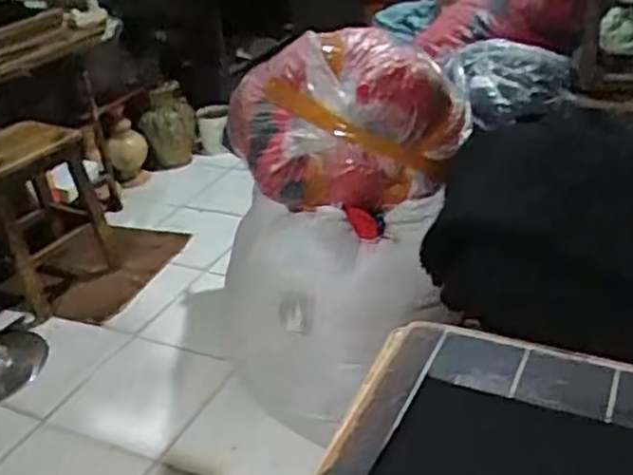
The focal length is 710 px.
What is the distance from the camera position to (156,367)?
2040mm

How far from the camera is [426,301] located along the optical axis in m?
1.50

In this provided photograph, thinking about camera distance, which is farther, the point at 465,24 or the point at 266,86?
the point at 465,24

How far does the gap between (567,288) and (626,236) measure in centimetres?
12.0

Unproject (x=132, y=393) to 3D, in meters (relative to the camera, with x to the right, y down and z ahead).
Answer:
(-0.528, 0.448, 2.040)

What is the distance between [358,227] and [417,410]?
808mm

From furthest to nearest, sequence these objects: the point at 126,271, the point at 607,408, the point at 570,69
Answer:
the point at 126,271 > the point at 570,69 > the point at 607,408

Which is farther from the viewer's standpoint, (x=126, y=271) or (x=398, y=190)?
(x=126, y=271)

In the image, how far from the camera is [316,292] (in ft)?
4.85

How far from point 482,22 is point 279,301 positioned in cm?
119.7

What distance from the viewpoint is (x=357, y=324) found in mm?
1512

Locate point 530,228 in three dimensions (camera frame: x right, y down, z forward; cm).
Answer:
(30.3, -1.3, 99.3)

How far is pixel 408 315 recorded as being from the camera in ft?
4.98

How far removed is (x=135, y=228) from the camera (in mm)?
2904

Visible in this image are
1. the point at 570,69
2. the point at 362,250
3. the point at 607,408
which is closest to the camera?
the point at 607,408

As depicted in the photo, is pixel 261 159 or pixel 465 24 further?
pixel 465 24

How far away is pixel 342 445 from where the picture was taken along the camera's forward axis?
2.402 ft

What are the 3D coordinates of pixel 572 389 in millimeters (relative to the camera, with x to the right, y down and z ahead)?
(279, 166, 763)

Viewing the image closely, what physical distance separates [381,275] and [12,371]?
4.481ft

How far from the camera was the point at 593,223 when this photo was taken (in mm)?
1038

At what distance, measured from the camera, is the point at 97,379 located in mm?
1987

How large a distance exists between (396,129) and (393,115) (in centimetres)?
3.0

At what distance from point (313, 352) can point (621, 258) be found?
0.69m
